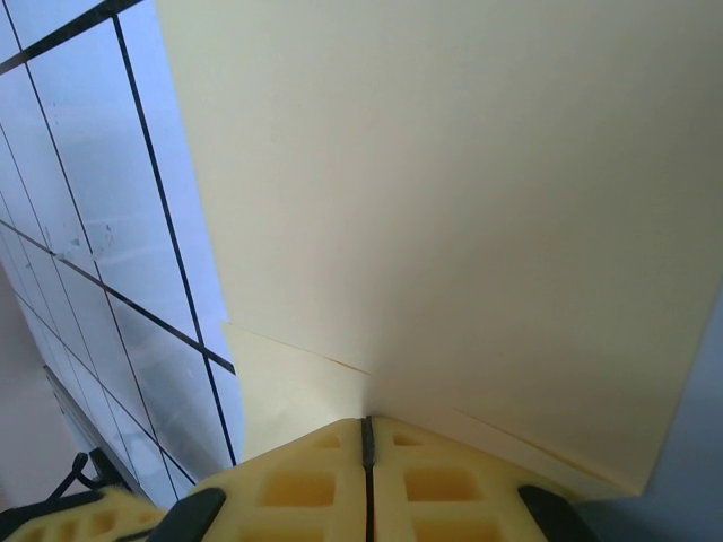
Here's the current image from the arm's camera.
Along the camera's viewing axis, pixel (446, 300) is 6.8 cm out.
The z-distance from the camera to the paper located at (452, 203) is 6.1 cm.
The estimated depth of pixel (294, 500) from the camera is 7.2 cm.
In this image, the depth of pixel (245, 221) is roughly 10.1 cm.
